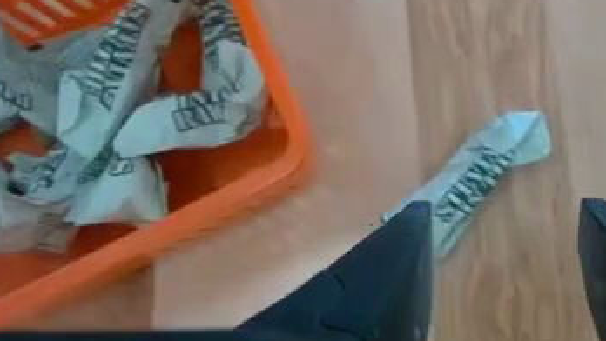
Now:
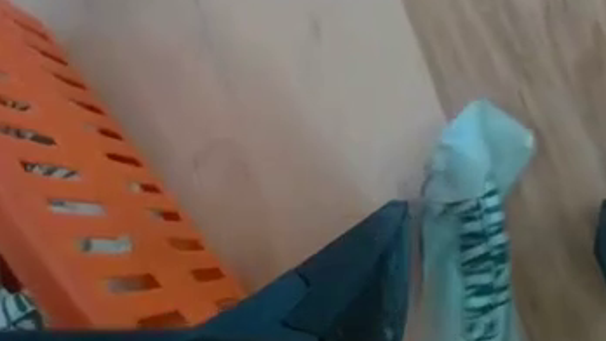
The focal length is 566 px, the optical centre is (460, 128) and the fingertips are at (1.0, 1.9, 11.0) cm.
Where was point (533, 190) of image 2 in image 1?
[450, 117]
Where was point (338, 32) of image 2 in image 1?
[364, 2]
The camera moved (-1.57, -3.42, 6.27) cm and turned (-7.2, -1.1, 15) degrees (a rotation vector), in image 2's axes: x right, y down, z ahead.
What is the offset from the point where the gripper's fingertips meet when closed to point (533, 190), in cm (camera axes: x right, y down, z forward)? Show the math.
Match in image 1: (450, 117)
Lens distortion: small
Without the rotation = (450, 117) rotated by (7.2, 1.1, -15) degrees = (449, 48)
Shift in y = 48 - 190 = -142 px
Pixels from centre = 48 - 128 = -80 px
Depth = (focal length × move down - pixels from centre × move ahead) / shift = (566 × (-3.42) - (-80) × 6.27) / (-142) = (-1935.72 - (-501.6)) / (-142) = -1434.12 / (-142) = 10.1 cm
Right of the camera = (x - centre x) × depth / focal length = (533 - 460) × 10.1 / 566 = 1.3 cm
Down from the camera = (y - centre y) × depth / focal length = (190 - 128) × 10.1 / 566 = 1.1 cm
From the fingertips = (right, down, depth) - fingertips = (1.3, 1.1, 10.1) - (1.0, 1.9, 11.0) = (0.3, -0.8, -0.9) cm
Between the fingers? maybe
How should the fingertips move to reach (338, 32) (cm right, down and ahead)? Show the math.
Match in image 1: (364, 2)
Lens distortion: small
Without the rotation = (364, 2) rotated by (7.2, 1.1, -15) degrees = (332, -45)
Shift in y = -45 - 32 = -77 px
Pixels from centre = -45 - 128 = -173 px
Depth = (focal length × move down - pixels from centre × move ahead) / shift = (566 × (-3.42) - (-173) × 6.27) / (-77) = (-1935.72 - (-1084.71)) / (-77) = -851.01 / (-77) = 11.1 cm
Right of the camera = (x - centre x) × depth / focal length = (338 - 460) × 11.1 / 566 = -2.4 cm
Down from the camera = (y - centre y) × depth / focal length = (32 - 128) × 11.1 / 566 = -1.9 cm
From the fingertips = (right, down, depth) - fingertips = (-2.4, -1.9, 11.1) - (1.0, 1.9, 11.0) = (-3.4, -3.8, 0.1) cm
Between the fingers? no
